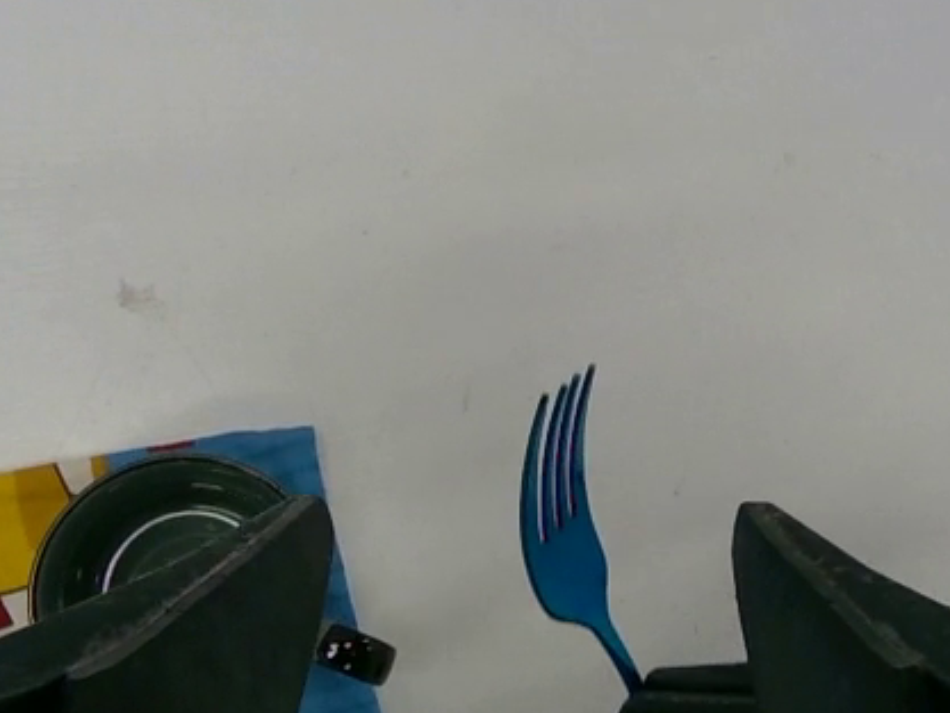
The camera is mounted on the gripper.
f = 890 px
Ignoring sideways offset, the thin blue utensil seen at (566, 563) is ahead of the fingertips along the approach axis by 0.7 inches.
